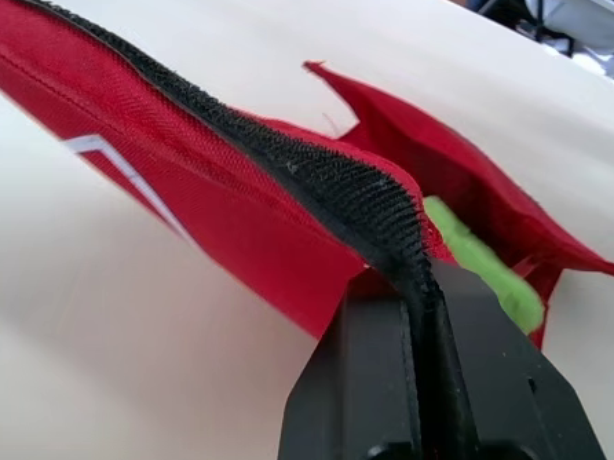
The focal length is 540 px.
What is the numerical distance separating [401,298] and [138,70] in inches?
2.55

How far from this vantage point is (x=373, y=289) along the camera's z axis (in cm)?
7.7

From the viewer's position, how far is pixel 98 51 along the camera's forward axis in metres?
0.109

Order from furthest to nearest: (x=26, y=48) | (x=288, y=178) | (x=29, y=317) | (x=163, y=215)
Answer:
1. (x=29, y=317)
2. (x=163, y=215)
3. (x=26, y=48)
4. (x=288, y=178)

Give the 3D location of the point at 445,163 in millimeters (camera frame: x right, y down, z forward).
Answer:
(68, -33, 262)

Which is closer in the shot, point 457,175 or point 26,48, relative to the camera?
point 26,48

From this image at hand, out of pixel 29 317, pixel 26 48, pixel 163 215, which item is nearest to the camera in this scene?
pixel 26 48

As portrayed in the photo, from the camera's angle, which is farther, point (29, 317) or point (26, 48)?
point (29, 317)

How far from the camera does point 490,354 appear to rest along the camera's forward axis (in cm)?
6.4

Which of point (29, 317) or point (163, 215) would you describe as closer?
point (163, 215)

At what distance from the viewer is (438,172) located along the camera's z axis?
0.266 meters

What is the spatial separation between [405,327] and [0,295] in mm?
202

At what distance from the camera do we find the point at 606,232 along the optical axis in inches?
15.42

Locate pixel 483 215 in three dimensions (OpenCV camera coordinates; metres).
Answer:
(0.091, -0.007, 0.273)

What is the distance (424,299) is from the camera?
76 millimetres

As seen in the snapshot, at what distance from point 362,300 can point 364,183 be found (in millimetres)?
18

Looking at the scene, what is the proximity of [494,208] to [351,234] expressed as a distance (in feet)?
0.685

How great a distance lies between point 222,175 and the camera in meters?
0.102

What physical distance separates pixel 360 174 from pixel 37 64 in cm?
7.1

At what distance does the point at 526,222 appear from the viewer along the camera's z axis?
10.55 inches

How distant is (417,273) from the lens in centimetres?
7.7

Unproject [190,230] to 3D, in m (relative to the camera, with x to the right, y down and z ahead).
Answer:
(-0.029, 0.000, 0.142)

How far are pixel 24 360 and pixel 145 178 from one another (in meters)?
0.121
